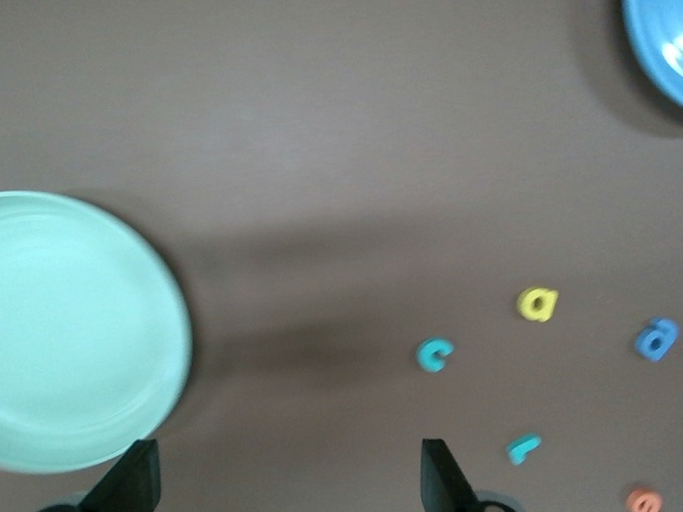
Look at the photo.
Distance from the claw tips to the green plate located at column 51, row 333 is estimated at 23.9 cm.
